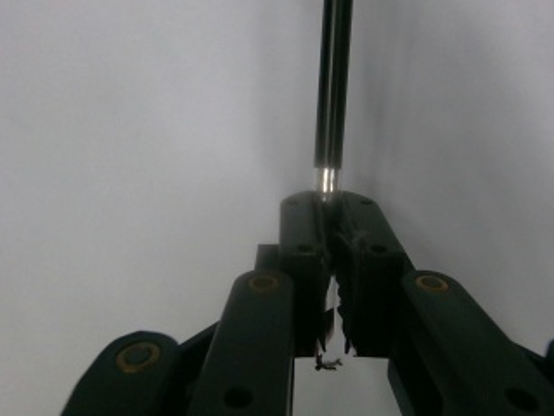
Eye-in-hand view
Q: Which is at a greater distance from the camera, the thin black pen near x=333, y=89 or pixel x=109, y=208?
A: pixel x=109, y=208
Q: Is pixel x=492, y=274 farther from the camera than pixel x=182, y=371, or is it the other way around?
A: pixel x=492, y=274
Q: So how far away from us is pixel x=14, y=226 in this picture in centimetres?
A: 14.0
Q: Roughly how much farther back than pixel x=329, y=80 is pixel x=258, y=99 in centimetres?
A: 4.2
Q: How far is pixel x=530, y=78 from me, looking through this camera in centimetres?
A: 12.4
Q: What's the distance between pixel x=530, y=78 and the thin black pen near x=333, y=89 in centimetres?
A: 8.2
